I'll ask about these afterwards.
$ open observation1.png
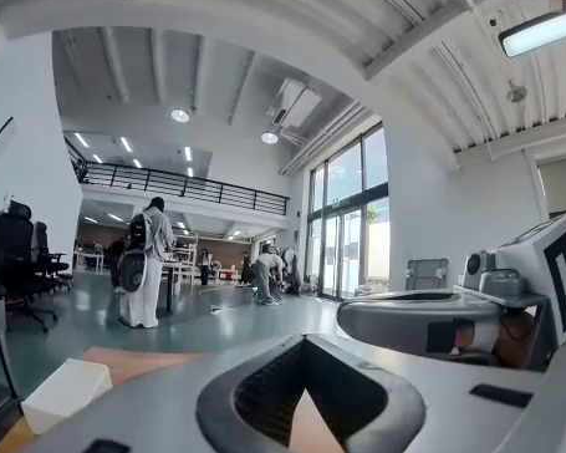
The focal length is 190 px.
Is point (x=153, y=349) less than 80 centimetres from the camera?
no

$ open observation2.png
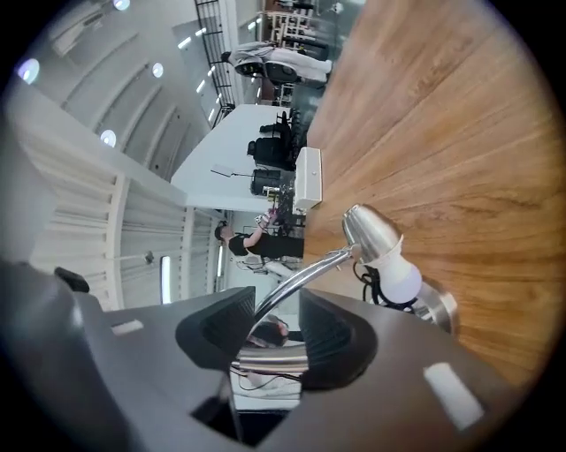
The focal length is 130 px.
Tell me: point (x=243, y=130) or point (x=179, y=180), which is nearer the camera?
point (x=179, y=180)

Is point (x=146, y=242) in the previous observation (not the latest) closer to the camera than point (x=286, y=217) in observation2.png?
no

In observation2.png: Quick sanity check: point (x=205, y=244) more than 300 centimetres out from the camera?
yes

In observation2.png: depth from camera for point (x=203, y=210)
~333 centimetres

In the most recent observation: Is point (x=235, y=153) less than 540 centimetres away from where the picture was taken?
yes

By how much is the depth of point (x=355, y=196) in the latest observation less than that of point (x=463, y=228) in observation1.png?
163 centimetres

